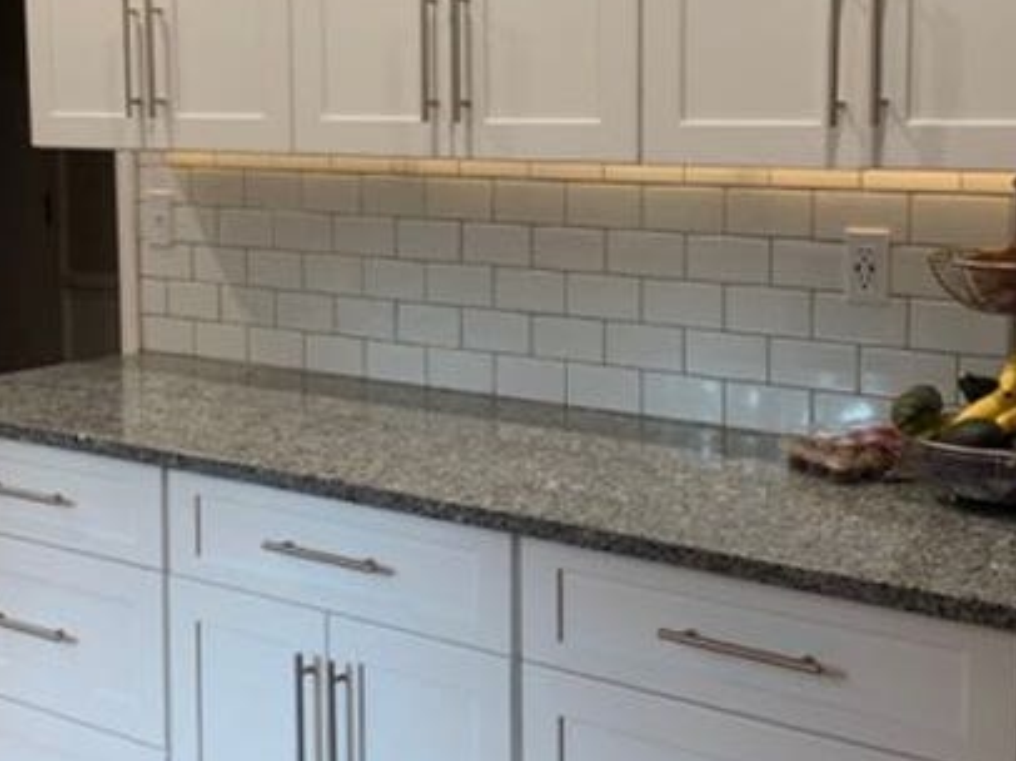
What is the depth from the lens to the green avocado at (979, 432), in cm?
217.0
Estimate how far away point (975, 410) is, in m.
2.217
